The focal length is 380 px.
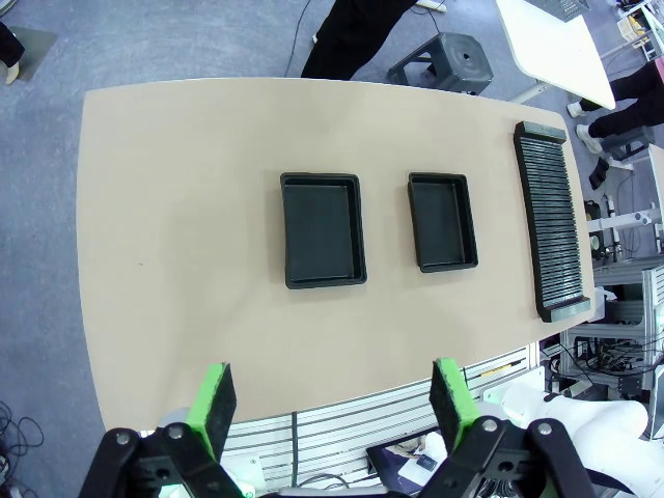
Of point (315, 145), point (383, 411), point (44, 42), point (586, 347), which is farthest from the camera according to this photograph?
point (586, 347)

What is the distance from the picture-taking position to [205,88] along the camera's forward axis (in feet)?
1.961

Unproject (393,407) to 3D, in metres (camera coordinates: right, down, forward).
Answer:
(0.141, 0.352, 0.804)

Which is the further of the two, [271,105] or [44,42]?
[44,42]

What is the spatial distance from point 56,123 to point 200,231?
1253mm

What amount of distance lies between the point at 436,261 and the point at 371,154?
242 millimetres

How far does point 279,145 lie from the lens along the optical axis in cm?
63.3

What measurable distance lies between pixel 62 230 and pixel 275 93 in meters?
1.134

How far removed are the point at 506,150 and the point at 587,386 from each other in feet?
6.039

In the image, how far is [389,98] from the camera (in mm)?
714

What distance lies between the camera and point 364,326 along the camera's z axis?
65.5 centimetres

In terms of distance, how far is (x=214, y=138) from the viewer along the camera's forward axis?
597mm

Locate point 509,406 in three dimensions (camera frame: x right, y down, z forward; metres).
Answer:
(0.474, 0.406, 0.864)

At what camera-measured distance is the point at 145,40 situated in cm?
135.1

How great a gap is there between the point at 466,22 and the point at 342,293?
221.3cm

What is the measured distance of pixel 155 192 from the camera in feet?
1.835

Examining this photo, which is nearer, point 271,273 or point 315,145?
point 271,273

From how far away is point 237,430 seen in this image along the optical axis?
69.0 centimetres

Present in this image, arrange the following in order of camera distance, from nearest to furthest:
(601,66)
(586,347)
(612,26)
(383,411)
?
(383,411), (601,66), (586,347), (612,26)

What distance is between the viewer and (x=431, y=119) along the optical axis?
29.19 inches

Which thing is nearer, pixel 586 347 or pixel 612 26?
pixel 586 347

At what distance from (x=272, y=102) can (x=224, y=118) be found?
93mm

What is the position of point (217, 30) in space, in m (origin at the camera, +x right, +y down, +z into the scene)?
(-0.533, -1.037, 1.464)
